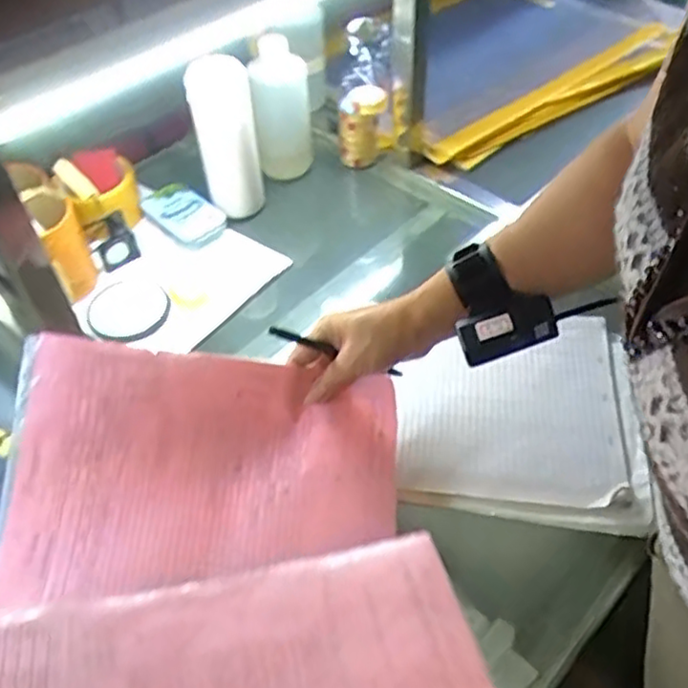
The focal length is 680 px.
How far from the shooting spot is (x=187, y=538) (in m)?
0.536

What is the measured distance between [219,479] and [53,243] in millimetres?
321

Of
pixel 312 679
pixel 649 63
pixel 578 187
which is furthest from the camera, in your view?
pixel 649 63

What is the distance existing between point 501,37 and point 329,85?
34.3 centimetres

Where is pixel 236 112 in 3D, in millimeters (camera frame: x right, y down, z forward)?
(-125, -268, 792)

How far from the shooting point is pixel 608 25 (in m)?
1.184

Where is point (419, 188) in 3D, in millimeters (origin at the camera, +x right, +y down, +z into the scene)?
(109, -223, 981)

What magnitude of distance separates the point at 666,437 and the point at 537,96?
34.29 inches

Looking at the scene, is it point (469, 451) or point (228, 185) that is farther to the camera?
point (228, 185)

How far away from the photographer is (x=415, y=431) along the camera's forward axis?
613mm

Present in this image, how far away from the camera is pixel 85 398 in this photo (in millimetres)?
541

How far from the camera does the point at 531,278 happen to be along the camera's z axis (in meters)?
0.502

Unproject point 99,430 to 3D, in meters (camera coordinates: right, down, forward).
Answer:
(-0.195, 0.069, 0.547)

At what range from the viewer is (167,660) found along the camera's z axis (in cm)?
39.0

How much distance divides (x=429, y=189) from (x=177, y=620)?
0.734 m

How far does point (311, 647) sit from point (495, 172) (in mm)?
947

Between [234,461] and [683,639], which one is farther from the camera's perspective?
[234,461]

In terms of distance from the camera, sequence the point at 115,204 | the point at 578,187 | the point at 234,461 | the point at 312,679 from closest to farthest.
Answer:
1. the point at 312,679
2. the point at 578,187
3. the point at 234,461
4. the point at 115,204

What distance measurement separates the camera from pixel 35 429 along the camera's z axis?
53.0 centimetres

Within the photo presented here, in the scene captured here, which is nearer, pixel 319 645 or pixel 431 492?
pixel 319 645

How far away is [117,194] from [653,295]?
673 millimetres

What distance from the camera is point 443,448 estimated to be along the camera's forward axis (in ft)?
2.005

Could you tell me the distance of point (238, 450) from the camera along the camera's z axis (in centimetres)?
55.9
